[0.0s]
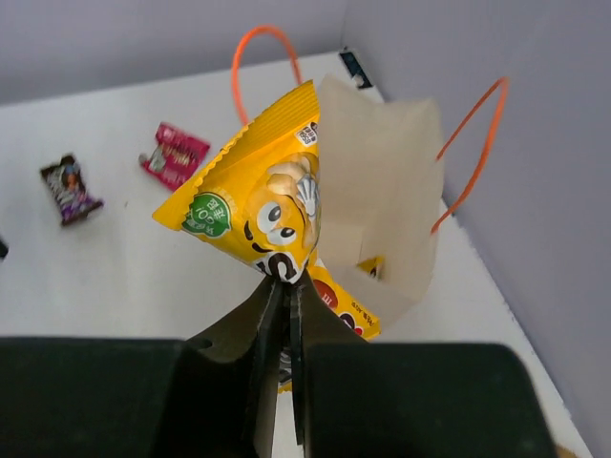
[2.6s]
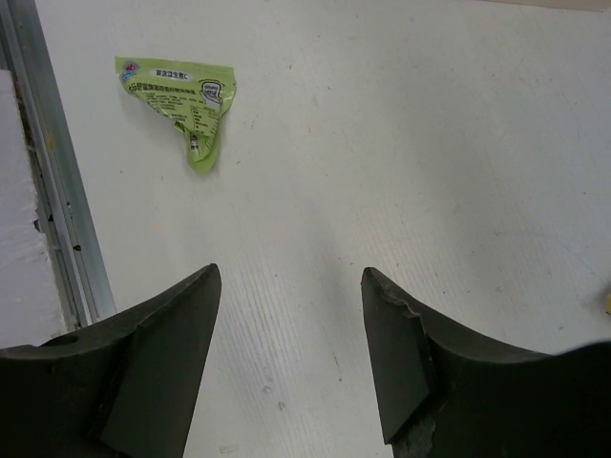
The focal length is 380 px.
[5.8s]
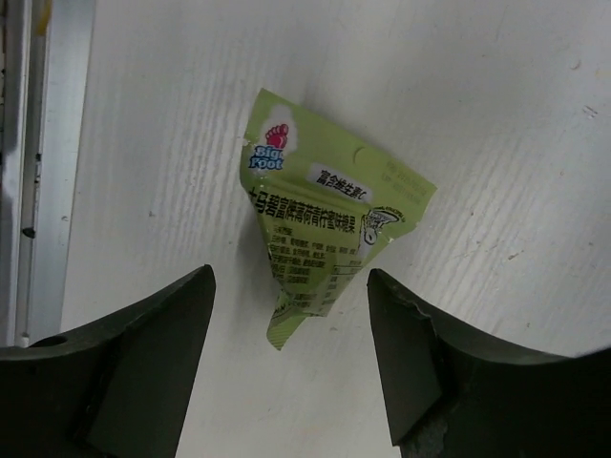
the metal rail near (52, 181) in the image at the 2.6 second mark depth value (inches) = 13.1
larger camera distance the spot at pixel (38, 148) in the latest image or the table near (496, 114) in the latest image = spot at pixel (38, 148) in the latest image
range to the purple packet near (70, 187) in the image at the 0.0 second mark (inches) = 21.5
